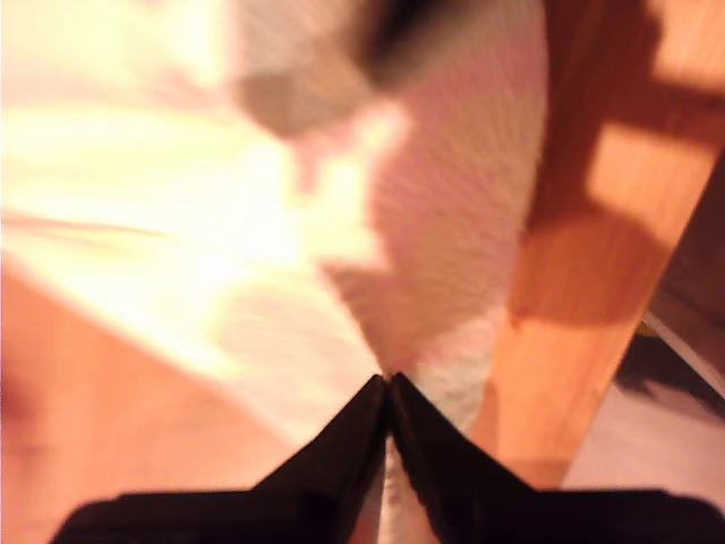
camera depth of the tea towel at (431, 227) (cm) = 15.8
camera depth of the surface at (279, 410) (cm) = 18.0
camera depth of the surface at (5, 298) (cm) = 17.7
